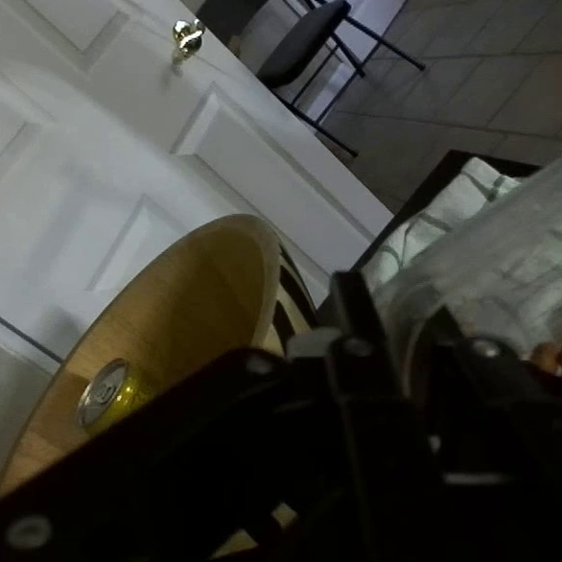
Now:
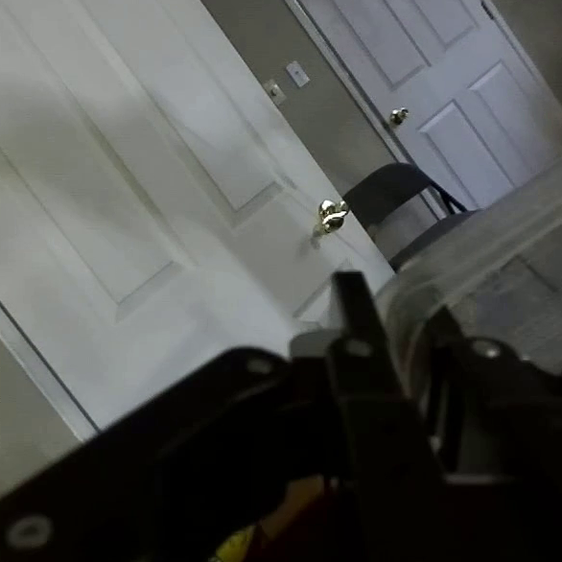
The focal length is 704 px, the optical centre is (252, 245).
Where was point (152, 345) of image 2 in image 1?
[26, 216]
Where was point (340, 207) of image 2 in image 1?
[196, 26]
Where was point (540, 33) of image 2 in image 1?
out of view
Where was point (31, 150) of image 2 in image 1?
out of view
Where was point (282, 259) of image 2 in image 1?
[145, 95]
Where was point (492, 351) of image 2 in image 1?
on the gripper
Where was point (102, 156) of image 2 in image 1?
out of view
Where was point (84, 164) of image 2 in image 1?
out of view
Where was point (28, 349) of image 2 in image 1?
out of view
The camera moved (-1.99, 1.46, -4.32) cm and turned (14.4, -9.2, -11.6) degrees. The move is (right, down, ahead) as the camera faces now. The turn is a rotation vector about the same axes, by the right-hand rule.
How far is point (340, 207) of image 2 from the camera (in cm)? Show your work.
In image 1: (196, 26)
Lens distortion: small
Corrected for the turn = (196, 26) rotated by (-14.4, 9.2, 11.6) degrees = (335, 213)
Shift in y = 213 - 207 = 6 px, too small to triangulate
Depth ≈ 157.6 cm
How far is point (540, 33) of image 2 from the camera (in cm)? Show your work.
In image 1: out of view, so can't triangulate
Depth ≈ 414.9 cm
